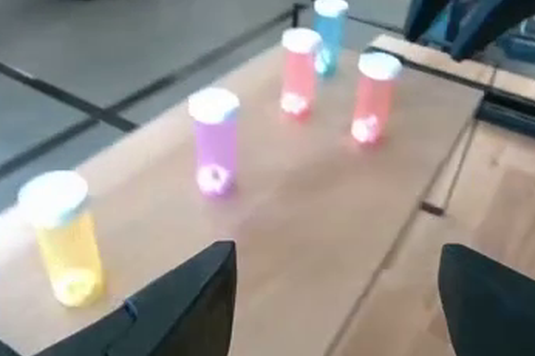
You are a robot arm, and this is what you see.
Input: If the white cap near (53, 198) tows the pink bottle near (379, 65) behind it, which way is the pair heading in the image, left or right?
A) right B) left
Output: B
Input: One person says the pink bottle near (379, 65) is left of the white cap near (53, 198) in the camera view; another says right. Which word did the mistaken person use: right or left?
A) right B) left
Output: B
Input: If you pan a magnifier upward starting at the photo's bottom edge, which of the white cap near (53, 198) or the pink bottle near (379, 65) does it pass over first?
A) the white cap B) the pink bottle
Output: A
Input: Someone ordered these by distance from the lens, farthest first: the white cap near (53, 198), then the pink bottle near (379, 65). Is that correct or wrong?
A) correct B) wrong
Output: B
